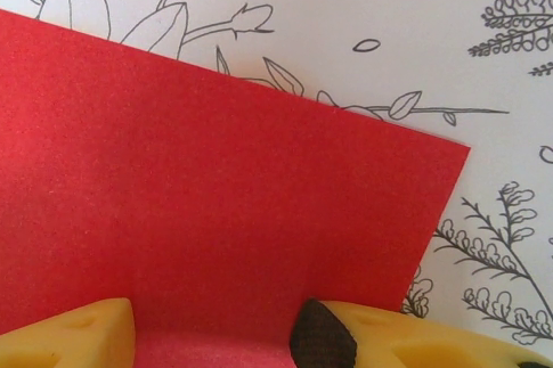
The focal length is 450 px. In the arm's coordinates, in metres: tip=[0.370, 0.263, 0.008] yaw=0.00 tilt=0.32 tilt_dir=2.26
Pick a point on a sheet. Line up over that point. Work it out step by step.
Sheet: pixel (195, 204)
Spot straight below the gripper: (226, 316)
Error right in the picture ≈ -0.006 m
Error up in the picture ≈ 0.026 m
Picture right, in the arm's axes = (cos(yaw), sin(yaw)) = (cos(0.00), sin(0.00)) = (1.000, 0.000)
Picture up, in the arm's axes = (-sin(yaw), cos(yaw)) = (0.000, 1.000)
Move = error right × picture right + error up × picture up = -0.006 × (1.000, 0.000) + 0.026 × (0.000, 1.000) = (-0.006, 0.026) m
Target = tip + move = (0.370, 0.263) + (-0.006, 0.026) = (0.364, 0.289) m
Length of the move = √((-0.006)² + 0.026²) = 0.027 m
Lined up already (within 0.02 m)? 0.027 ≥ 0.02, so no
